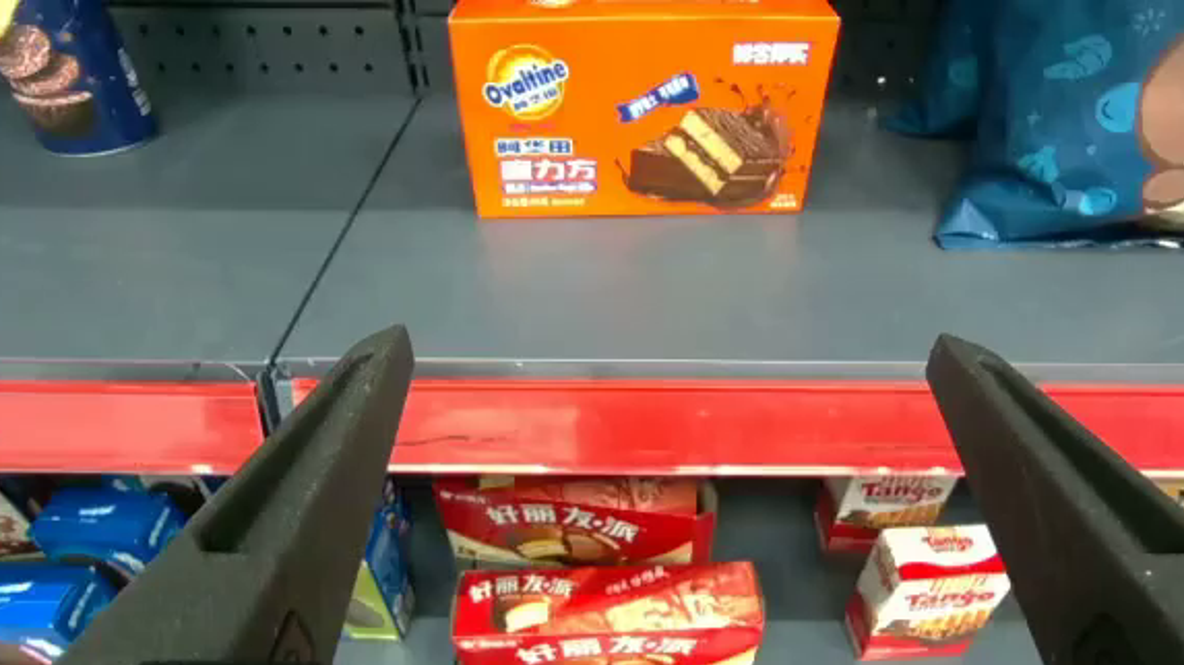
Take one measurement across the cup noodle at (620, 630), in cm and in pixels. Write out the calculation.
Physical size ~ 22.7 cm
Endpoints: (453, 636), (763, 626)
Apparent size = sqrt((763 - 453)**2 + (636 - 626)**2) = 310 px
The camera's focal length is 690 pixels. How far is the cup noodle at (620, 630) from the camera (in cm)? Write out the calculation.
Distance from the camera = focal length * physical size / apparent size = 690 * 22.7 / 310 = 50.5 cm
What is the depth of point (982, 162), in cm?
36.1
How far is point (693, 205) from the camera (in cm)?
36.8
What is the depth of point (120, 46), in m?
0.397
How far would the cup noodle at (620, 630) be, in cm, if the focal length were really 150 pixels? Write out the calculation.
Distance from the camera = focal length * physical size / apparent size = 150 * 22.7 / 310 = 11.0 cm
